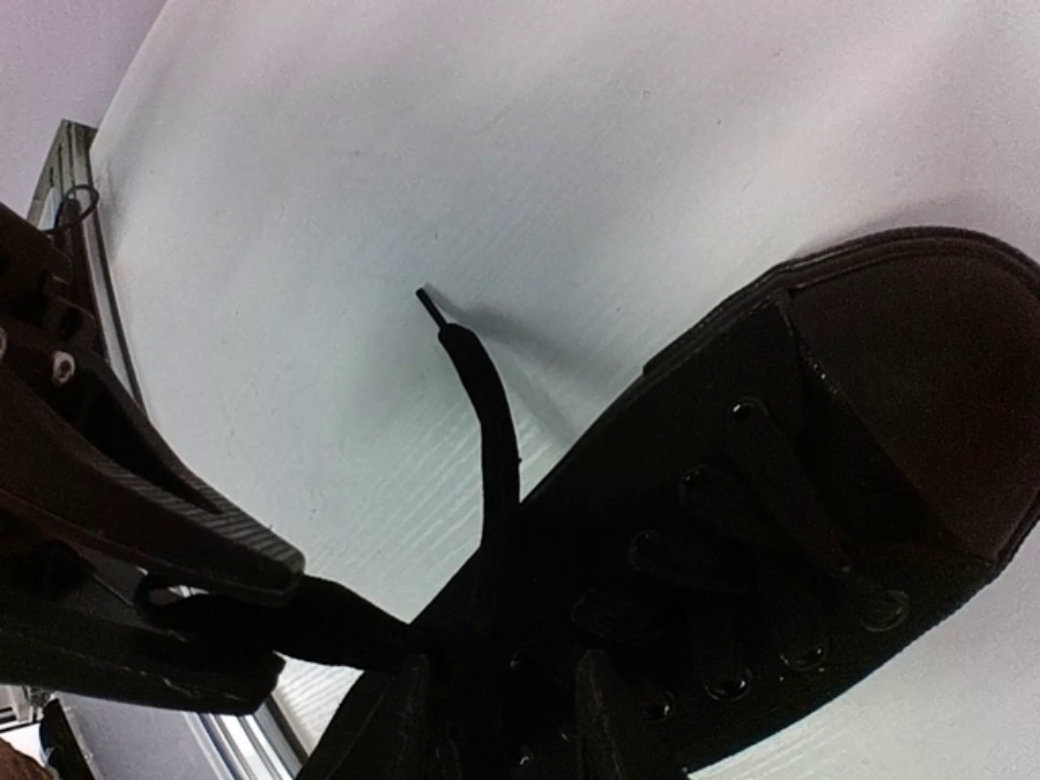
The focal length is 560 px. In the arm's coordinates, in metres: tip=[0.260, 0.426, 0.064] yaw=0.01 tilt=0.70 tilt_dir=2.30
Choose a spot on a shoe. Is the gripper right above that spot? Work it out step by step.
Shoe: at (810, 478)
Spot straight below the gripper: (553, 644)
Gap right in the image ≈ 0.048 m
Gap up in the image ≈ 0.035 m
Image right, in the arm's axes = (cos(yaw), sin(yaw)) = (cos(0.01), sin(0.01)) = (1.000, 0.010)
Image up, in the arm's axes = (-sin(yaw), cos(yaw)) = (-0.010, 1.000)
Move = gap right × image right + gap up × image up = 0.048 × (1.000, 0.010) + 0.035 × (-0.010, 1.000) = (0.048, 0.035) m
New position = tip + move = (0.260, 0.426) + (0.048, 0.035) = (0.308, 0.461) m
Length of the move = √(0.048² + 0.035²) = 0.059 m
Lined up (within 0.02 m)? 0.059 ≥ 0.02, so no
